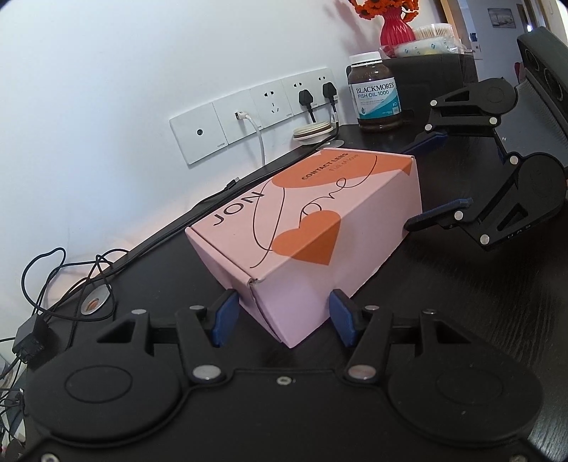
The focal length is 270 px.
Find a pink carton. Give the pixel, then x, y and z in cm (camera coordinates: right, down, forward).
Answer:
[319,216], at (2.2, -0.9, 16.4)

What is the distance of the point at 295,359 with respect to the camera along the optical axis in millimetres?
150

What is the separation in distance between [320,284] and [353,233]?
0.127ft

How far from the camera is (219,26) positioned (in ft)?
1.287

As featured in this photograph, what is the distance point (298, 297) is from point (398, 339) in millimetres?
65

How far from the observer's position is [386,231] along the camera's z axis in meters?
0.187

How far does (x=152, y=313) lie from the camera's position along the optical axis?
22.9cm

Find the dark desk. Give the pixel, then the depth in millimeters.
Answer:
(443, 284), 156 millimeters

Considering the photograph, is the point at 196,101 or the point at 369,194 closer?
the point at 369,194

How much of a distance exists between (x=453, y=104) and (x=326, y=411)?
23.6 cm

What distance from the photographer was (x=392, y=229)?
0.191 m

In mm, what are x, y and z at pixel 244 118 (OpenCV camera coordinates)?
(-74, -211, 460)

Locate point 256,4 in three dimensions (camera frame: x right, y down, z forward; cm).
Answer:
(-6.1, -49.4, 41.9)

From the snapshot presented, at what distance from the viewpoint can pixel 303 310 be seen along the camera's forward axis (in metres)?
0.153

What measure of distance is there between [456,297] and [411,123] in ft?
1.503

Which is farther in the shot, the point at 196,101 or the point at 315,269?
the point at 196,101

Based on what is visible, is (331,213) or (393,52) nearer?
(331,213)

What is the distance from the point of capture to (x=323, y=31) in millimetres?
539

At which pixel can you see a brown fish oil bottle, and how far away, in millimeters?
(378,95), 436 millimeters

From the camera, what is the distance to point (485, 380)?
0.146 ft

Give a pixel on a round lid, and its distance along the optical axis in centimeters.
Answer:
(314, 129), 50.2 centimeters

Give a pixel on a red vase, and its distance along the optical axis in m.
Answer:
(396, 28), 0.521 m
